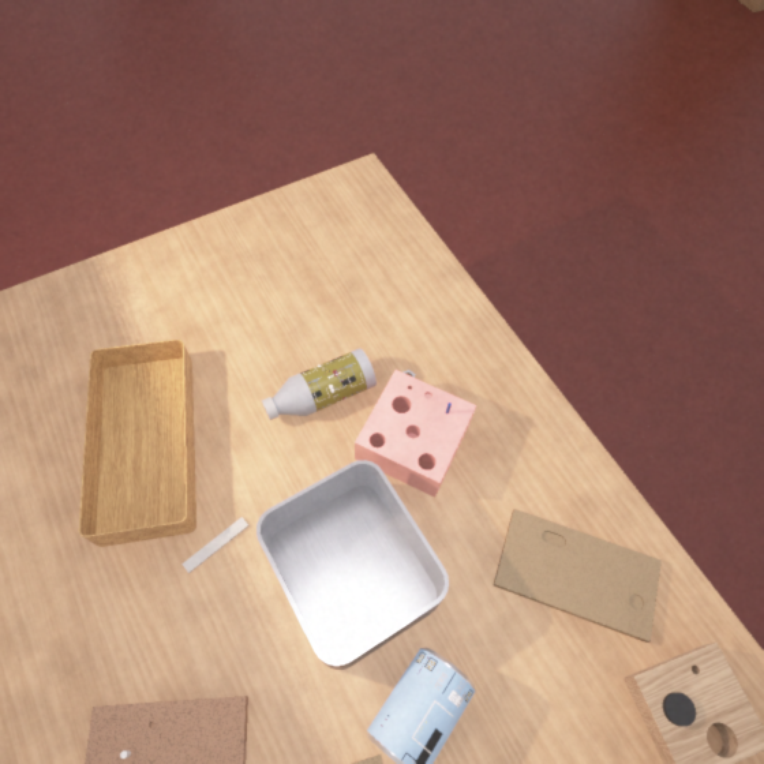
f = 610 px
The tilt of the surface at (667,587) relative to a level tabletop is 0°.
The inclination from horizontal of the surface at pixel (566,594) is 0°.
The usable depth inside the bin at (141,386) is 4.8 centimetres.
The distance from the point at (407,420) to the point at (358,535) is 16.1 centimetres.
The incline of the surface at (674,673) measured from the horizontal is 0°.
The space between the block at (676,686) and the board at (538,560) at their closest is 2.4 centimetres.
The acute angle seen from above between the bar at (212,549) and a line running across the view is 42°.
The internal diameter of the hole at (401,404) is 2.6 centimetres.
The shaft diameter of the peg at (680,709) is 3.4 centimetres.
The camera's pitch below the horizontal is 62°.
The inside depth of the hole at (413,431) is 2.8 centimetres.
